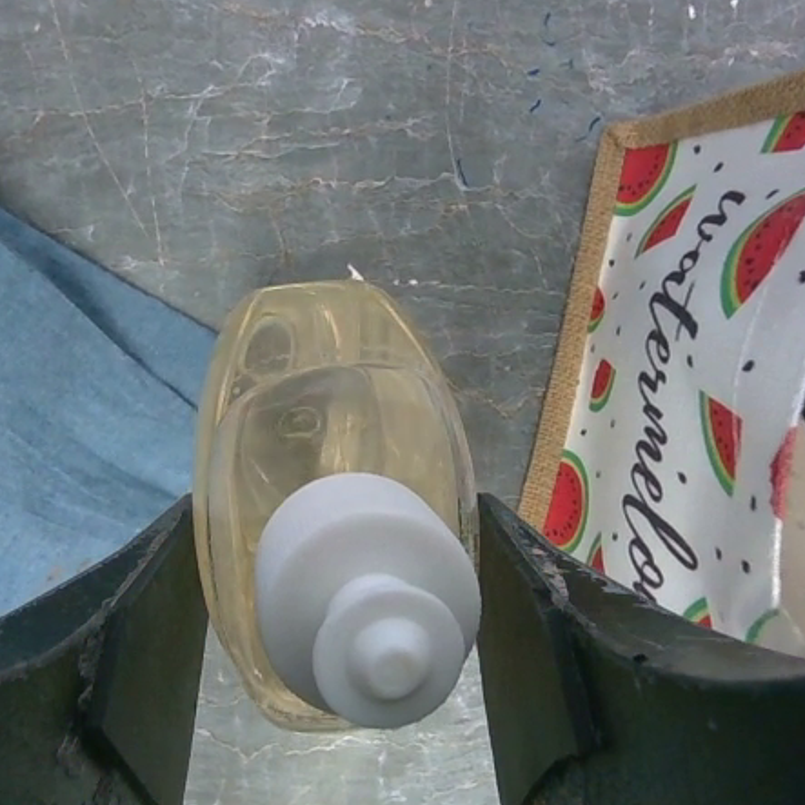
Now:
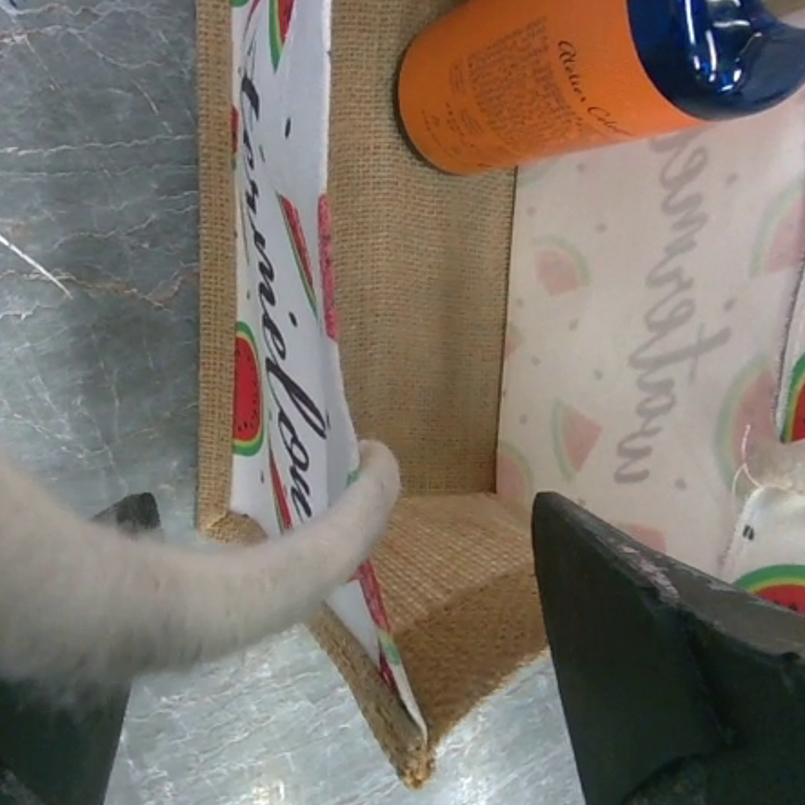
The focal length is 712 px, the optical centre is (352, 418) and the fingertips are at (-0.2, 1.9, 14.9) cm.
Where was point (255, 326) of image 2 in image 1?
[604, 462]
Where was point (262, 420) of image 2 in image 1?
[578, 534]
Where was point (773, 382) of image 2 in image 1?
out of view
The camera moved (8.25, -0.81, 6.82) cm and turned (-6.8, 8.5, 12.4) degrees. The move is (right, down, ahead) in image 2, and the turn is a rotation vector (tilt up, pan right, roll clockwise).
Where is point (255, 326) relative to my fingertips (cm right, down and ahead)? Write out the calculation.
Match in image 1: (604, 462)
Lens distortion: small
Corrected for the turn = (604, 462) rotated by (6.8, -8.5, -12.4) degrees = (486, 336)
Shift in x = 486 − 255 = 231 px
Pixels from centre = 486 − 352 = 134 px
Depth = (focal length × move right − pixels from centre × move ahead) / shift = (712 × 8.25 − 134 × 6.82) / 231 = (5874 − 913.88) / 231 = 4960.12 / 231 = 21.5 cm
Right of the camera = (x − centre x) × depth / focal length = (255 − 352) × 21.5 / 712 = -2.9 cm
Down from the camera = (y − centre y) × depth / focal length = (326 − 418) × 21.5 / 712 = -2.8 cm
Offset = (right, down, depth) − fingertips = (-2.9, -2.8, 21.5) − (-0.2, 1.9, 14.9) = (-2.7, -4.7, 6.6) cm
Between the fingers? no
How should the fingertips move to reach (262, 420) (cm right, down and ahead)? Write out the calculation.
Match in image 1: (578, 534)
Lens distortion: small
Corrected for the turn = (578, 534) rotated by (6.8, -8.5, -12.4) degrees = (475, 409)
Shift in x = 475 − 262 = 213 px
Pixels from centre = 475 − 352 = 123 px
Depth = (focal length × move right − pixels from centre × move ahead) / shift = (712 × 8.25 − 123 × 6.82) / 213 = (5874 − 838.86) / 213 = 5035.14 / 213 = 23.6 cm
Right of the camera = (x − centre x) × depth / focal length = (262 − 352) × 23.6 / 712 = -3.0 cm
Down from the camera = (y − centre y) × depth / focal length = (420 − 418) × 23.6 / 712 = 0.1 cm
Offset = (right, down, depth) − fingertips = (-3.0, 0.1, 23.6) − (-0.2, 1.9, 14.9) = (-2.8, -1.8, 8.7) cm
Between the fingers? no
